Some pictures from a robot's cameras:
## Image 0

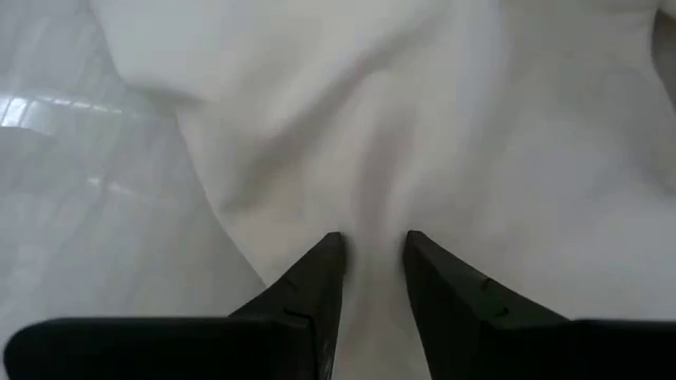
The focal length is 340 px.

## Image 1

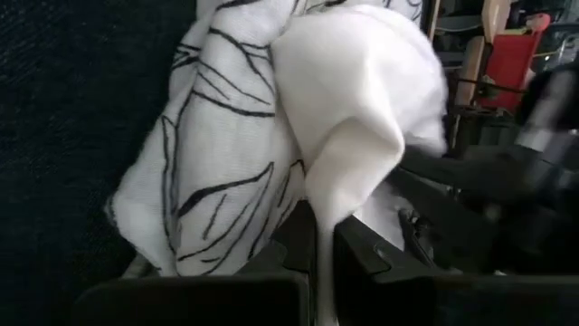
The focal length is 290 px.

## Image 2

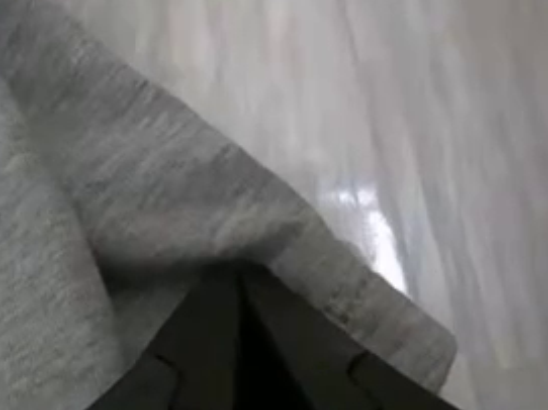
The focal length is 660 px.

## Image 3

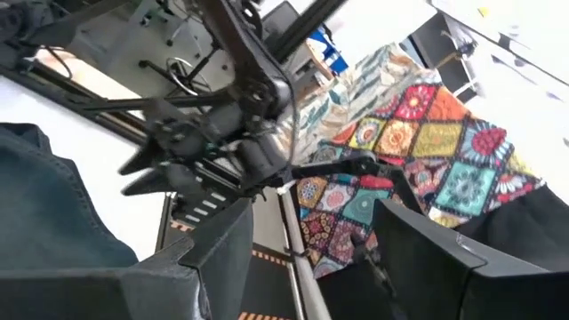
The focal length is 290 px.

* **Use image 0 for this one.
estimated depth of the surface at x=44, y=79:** 11.4 centimeters
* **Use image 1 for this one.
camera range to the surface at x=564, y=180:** 14.0 centimeters
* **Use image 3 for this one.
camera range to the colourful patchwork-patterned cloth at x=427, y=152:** 207.8 centimeters
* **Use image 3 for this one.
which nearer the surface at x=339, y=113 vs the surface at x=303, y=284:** the surface at x=303, y=284
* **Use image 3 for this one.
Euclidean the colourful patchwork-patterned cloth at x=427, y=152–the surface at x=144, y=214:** 198.3 centimeters
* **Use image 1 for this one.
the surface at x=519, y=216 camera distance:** 14.7 centimeters
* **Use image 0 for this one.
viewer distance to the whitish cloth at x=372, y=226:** 11.1 centimeters
